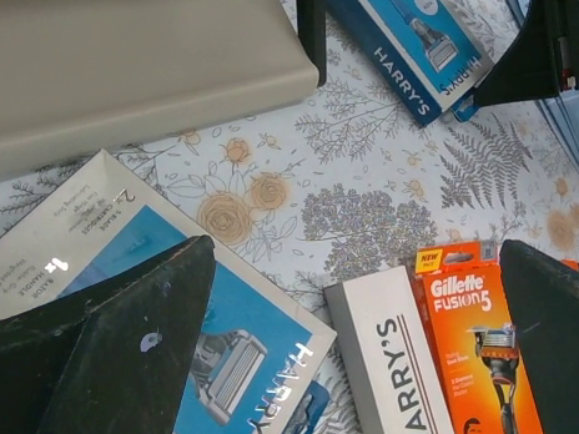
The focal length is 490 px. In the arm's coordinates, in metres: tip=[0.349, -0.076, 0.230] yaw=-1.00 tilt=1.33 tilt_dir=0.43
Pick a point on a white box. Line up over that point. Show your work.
White box: at (399, 400)
Spot straight below the gripper: (209, 324)
Error right in the picture ≈ 0.134 m
Error up in the picture ≈ -0.041 m
Picture right, in the arm's axes = (cos(yaw), sin(yaw)) = (cos(-1.00), sin(-1.00)) = (0.540, -0.841)
Picture up, in the arm's axes = (-sin(yaw), cos(yaw)) = (0.841, 0.540)
Move = error right * picture right + error up * picture up = 0.134 * (0.540, -0.841) + (-0.041) * (0.841, 0.540) = (0.038, -0.135) m
Target = tip + move = (0.349, -0.076) + (0.038, -0.135) = (0.387, -0.211) m
Length of the move = sqrt(0.038^2 + (-0.135)^2) = 0.140 m
Lined up before moving (within 0.02 m)? 0.140 >= 0.02, so no
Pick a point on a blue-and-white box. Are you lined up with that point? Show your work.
Blue-and-white box: at (388, 4)
Spot straight below the gripper: (209, 324)
Error right in the picture ≈ 0.123 m
Error up in the picture ≈ 0.298 m
Picture right, in the arm's axes = (cos(yaw), sin(yaw)) = (cos(-1.00), sin(-1.00)) = (0.540, -0.841)
Picture up, in the arm's axes = (-sin(yaw), cos(yaw)) = (0.841, 0.540)
Move = error right * picture right + error up * picture up = 0.123 * (0.540, -0.841) + 0.298 * (0.841, 0.540) = (0.317, 0.057) m
Target = tip + move = (0.349, -0.076) + (0.317, 0.057) = (0.666, -0.019) m
Length of the move = sqrt(0.317^2 + 0.057^2) = 0.322 m
Lined up (within 0.02 m)? 0.322 >= 0.02, so no
